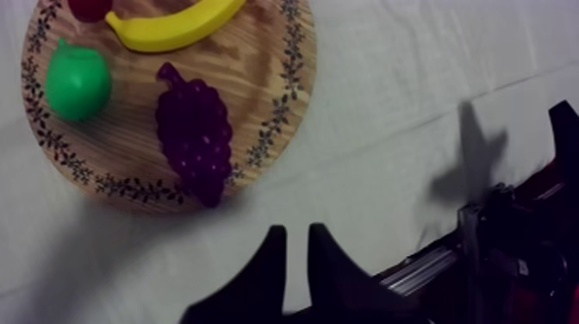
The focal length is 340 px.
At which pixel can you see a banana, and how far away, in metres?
[168, 28], 0.278 metres

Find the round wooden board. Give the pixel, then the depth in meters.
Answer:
[293, 77], 0.340 meters

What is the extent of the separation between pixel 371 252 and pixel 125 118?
0.328 metres

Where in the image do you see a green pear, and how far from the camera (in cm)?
(77, 82), 24.0 cm

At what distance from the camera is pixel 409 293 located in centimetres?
42.8

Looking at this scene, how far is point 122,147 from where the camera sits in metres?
0.312

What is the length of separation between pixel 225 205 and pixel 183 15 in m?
0.198

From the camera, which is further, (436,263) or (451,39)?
(436,263)

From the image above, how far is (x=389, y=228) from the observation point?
0.405m

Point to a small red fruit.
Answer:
(86,7)

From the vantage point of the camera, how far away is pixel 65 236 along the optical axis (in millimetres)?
305

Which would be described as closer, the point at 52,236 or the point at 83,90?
the point at 83,90

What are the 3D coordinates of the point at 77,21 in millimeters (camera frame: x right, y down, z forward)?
(-225, -153, 278)

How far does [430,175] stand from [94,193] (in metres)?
0.402

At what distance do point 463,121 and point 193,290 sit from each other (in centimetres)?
41.2

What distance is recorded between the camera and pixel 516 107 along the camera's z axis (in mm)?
449

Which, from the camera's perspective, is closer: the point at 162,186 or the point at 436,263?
the point at 162,186

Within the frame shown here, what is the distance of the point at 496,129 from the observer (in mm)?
439

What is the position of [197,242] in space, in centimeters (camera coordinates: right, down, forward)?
(-9.9, 8.4, 34.6)

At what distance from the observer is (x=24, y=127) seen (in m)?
0.279

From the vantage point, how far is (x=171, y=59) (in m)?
0.314
